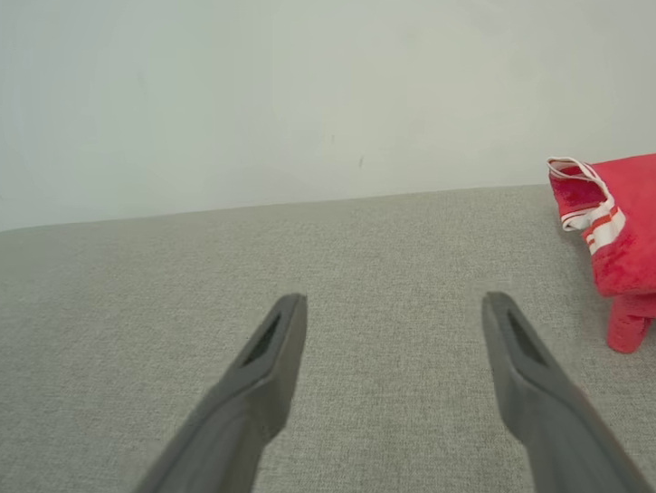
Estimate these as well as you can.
### what's the gap in depth from pixel x=372, y=299 to pixel x=204, y=6
Tell me briefly.
Pixel x=204, y=6 sits 25.0 cm further back.

### Please report the distance between the lens and pixel x=588, y=149. Tell me briefly.
I'd estimate 50.6 cm.

### Please report the distance between the lens and pixel x=82, y=66. Tell me briefly.
The camera is 60.8 cm from pixel x=82, y=66.

### Would pixel x=526, y=385 be more than 10 cm from the camera in this shot? Return a boolean.
false

### What's the z-distance of pixel x=231, y=128 from the camera? Tell me briefly.
Looks like 60.1 cm.

### Could you check if pixel x=579, y=281 is closer to the camera than 20 cm? Return a boolean.
false

### How far apart, point to point, are pixel x=204, y=6 and pixel x=372, y=299? Tell me briefly.
approx 42.9 cm

